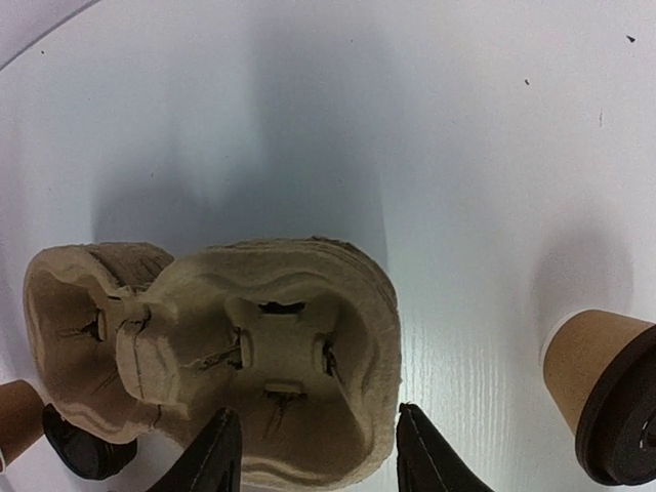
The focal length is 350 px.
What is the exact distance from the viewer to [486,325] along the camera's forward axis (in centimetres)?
20.1

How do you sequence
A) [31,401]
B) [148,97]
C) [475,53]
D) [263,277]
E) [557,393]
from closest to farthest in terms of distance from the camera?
1. [263,277]
2. [557,393]
3. [475,53]
4. [148,97]
5. [31,401]

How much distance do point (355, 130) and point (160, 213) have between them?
0.14 m

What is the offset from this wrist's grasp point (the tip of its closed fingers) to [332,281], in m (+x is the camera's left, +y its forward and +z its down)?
(-0.005, 0.026, -0.040)

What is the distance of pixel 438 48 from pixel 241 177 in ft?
0.50

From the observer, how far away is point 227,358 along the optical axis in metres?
0.16

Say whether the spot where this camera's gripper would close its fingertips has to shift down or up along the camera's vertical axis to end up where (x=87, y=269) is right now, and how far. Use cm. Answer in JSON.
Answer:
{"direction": "up", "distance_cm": 4.2}

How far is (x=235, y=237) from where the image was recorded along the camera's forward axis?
22.4 centimetres

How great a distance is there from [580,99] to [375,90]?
142 millimetres

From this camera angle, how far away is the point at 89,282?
0.15m

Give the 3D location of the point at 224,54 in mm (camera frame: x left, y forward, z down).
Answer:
(67, 216, -134)

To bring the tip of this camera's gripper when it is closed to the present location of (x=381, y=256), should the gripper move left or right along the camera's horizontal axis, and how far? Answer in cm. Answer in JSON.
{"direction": "right", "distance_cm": 3.7}

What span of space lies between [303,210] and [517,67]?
17.0 cm

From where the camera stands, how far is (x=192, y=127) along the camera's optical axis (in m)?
0.22

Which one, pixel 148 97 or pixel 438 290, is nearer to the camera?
pixel 438 290

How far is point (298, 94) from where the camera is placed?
0.21 metres

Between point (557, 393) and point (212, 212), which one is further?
point (212, 212)

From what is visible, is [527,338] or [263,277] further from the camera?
[527,338]

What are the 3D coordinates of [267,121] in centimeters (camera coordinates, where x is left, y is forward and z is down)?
(3.4, 21.5, -8.0)

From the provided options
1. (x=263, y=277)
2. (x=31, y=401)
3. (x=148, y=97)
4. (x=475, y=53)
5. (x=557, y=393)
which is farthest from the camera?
(x=31, y=401)

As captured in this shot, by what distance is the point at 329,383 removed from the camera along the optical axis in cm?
16.2

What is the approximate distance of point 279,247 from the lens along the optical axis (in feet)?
0.42

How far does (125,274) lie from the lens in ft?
0.47

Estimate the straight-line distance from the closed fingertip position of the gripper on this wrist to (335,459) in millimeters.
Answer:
50

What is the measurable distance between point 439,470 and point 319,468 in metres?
0.08

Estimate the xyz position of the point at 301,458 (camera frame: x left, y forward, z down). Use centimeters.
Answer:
(0.8, 13.0, 8.9)

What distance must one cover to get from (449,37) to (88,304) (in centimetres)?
28.8
